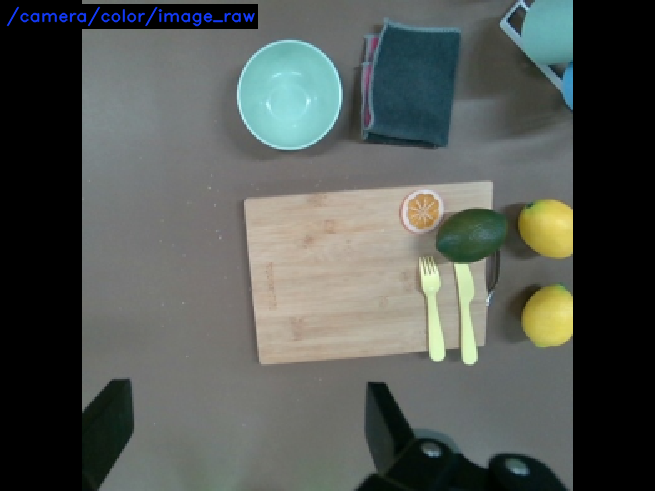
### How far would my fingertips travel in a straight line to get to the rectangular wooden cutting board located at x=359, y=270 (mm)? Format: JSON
{"value_mm": 400}

